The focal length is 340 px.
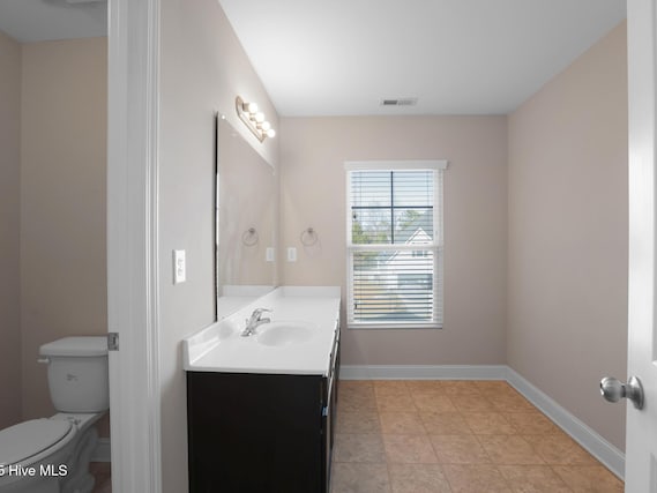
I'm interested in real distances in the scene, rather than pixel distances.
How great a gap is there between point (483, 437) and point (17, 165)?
3.40 meters

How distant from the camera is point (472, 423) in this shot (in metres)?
2.47

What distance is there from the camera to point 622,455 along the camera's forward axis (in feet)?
6.29

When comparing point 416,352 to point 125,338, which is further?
point 416,352

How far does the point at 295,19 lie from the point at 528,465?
2908mm

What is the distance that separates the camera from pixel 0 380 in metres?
1.96

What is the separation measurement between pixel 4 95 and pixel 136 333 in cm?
188

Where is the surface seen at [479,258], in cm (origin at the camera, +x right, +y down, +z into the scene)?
(145, 11, 323)

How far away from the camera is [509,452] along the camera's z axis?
2142 mm

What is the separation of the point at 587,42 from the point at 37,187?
348 centimetres

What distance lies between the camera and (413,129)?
3237 mm

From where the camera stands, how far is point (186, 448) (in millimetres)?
1388

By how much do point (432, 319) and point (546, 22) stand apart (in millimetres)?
2425

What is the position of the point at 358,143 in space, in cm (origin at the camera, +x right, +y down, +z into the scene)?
(29, -98, 325)

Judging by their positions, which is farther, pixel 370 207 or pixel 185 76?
pixel 370 207

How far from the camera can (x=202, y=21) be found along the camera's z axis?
5.10 feet

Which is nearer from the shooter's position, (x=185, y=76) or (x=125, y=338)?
(x=125, y=338)

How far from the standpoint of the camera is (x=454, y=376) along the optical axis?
325cm

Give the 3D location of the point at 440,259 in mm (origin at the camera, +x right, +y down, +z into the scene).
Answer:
(1085, 123, 3273)

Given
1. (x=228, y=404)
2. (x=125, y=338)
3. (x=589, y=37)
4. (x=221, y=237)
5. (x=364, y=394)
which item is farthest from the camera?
(x=364, y=394)

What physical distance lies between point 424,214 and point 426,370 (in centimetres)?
150

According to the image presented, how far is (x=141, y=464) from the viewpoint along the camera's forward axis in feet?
3.65

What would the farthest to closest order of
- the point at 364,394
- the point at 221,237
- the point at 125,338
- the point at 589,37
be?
the point at 364,394, the point at 589,37, the point at 221,237, the point at 125,338
